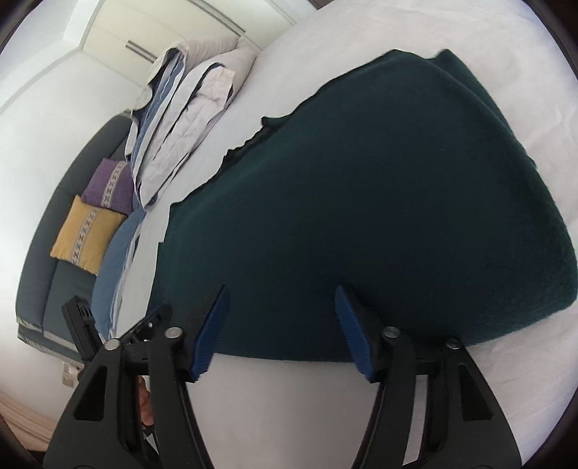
Farther one, the spot at [394, 345] or the spot at [428, 183]? The spot at [428, 183] is the more distant one.
Which one is deeper in the image, the spot at [398, 393] or the spot at [473, 166]? The spot at [473, 166] is farther.
please estimate depth for the spot at [452, 340] About 2.5 inches.
camera to the spot at [289, 69] distance pls 15.6 inches, roughly.
Estimate the distance from the camera to the spot at [306, 226]. The depth is 5.5 inches.
